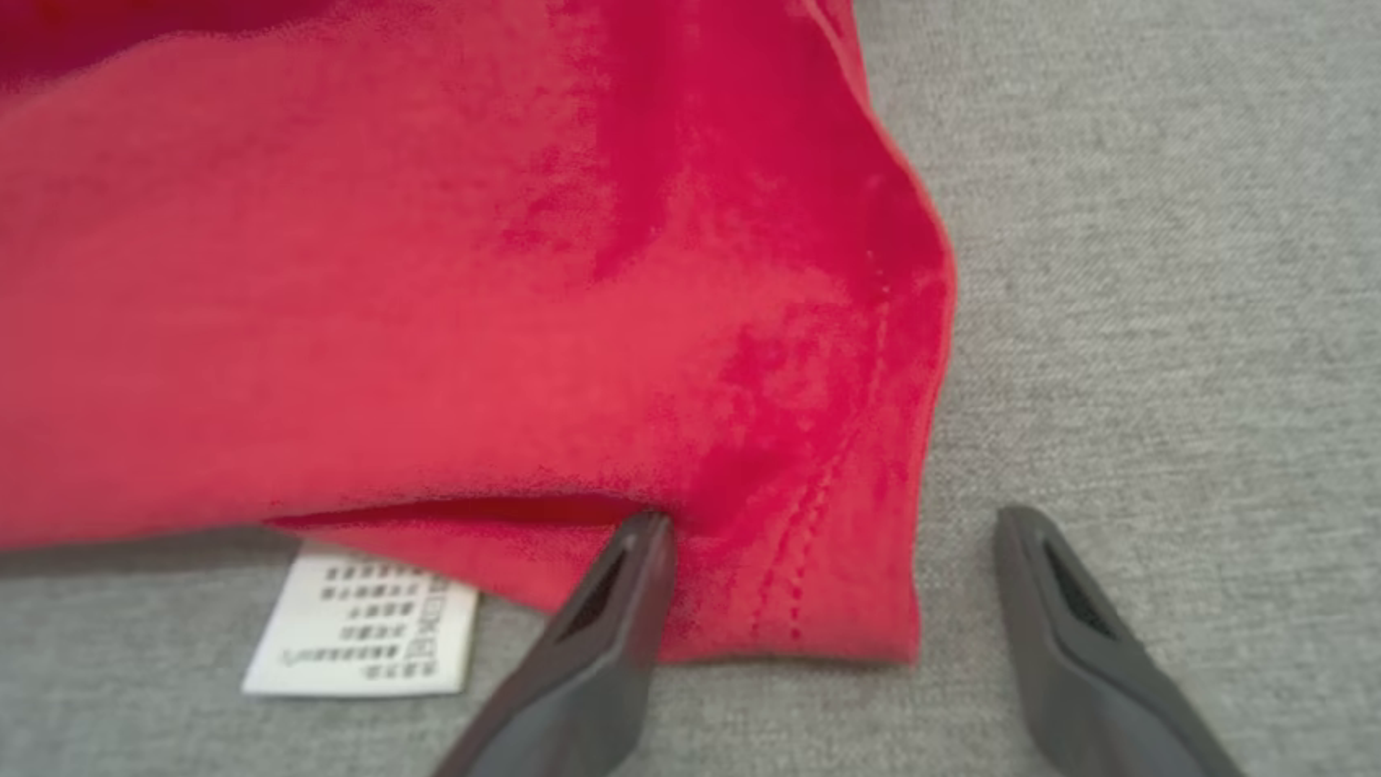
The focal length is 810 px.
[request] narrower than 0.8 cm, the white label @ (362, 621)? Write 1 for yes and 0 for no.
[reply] 0
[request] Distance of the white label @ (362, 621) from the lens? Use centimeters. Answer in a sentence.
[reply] The estimated depth of the white label @ (362, 621) from the camera is 10.1 cm.
